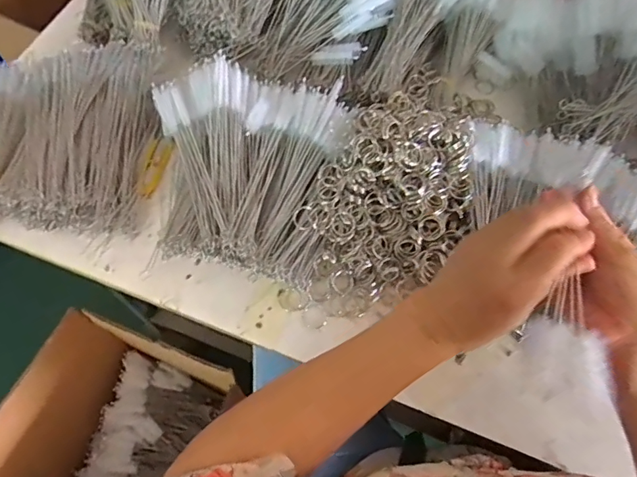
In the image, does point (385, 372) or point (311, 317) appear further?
point (311, 317)

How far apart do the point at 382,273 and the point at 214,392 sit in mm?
707

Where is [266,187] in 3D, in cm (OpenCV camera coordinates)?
(-5.5, -5.4, 49.6)

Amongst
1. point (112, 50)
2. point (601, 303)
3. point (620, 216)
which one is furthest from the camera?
point (112, 50)

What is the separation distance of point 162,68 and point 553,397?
0.57 m

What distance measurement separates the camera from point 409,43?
0.57 metres

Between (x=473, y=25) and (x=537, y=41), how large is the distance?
8.0 cm

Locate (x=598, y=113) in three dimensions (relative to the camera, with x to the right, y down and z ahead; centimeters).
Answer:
(31.1, -13.8, 51.5)

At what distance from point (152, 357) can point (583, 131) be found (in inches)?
34.21

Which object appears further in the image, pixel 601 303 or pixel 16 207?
pixel 16 207

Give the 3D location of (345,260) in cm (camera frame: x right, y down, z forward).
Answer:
(2.8, 2.3, 49.5)

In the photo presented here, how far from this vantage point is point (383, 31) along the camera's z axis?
582mm

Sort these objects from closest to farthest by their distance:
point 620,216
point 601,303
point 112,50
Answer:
point 601,303 → point 620,216 → point 112,50

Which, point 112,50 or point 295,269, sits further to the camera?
point 112,50

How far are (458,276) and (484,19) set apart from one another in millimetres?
427

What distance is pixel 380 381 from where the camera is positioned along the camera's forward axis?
34.8 centimetres

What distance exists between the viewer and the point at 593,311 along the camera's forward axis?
32.7 cm

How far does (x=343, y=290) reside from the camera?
49.4cm

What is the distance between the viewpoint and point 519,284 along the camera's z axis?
0.29 meters

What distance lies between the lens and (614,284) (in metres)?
0.32

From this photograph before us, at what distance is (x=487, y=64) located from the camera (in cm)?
59.4

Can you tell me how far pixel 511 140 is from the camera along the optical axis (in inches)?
20.06

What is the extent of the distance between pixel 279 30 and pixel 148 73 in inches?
6.59
